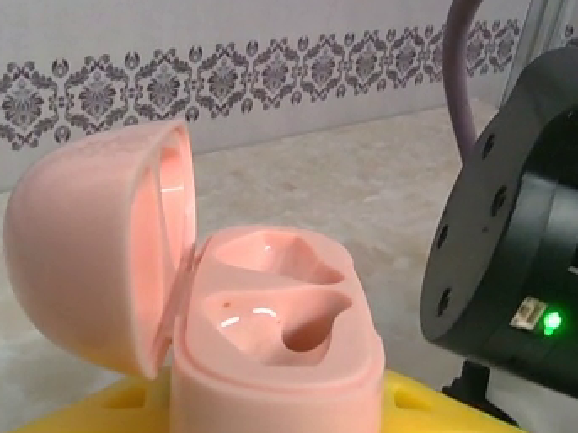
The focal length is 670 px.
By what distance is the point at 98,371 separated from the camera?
372 mm

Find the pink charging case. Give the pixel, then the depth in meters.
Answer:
[273,379], 0.057 meters

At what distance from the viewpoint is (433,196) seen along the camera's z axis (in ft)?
1.99

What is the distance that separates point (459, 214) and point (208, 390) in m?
0.12

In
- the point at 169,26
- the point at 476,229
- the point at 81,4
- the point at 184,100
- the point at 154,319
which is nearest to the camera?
the point at 154,319

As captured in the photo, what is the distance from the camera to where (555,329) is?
5.13 inches

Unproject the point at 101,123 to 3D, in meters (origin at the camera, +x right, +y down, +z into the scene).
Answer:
(-0.155, -0.077, 0.540)

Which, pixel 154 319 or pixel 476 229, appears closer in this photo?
pixel 154 319

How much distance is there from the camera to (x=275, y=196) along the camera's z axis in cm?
56.7

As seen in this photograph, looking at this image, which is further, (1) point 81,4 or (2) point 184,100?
(2) point 184,100

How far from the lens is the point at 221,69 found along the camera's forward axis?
587mm

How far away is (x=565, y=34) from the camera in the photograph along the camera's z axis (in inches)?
32.38

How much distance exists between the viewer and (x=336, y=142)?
0.68 metres

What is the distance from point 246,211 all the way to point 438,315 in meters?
0.40

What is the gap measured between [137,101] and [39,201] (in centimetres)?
50.8

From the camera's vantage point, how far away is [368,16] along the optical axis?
66.3 centimetres

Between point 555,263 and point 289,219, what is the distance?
16.34 inches

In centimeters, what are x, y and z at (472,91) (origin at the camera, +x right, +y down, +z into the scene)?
(23.0, -15.7, 83.3)
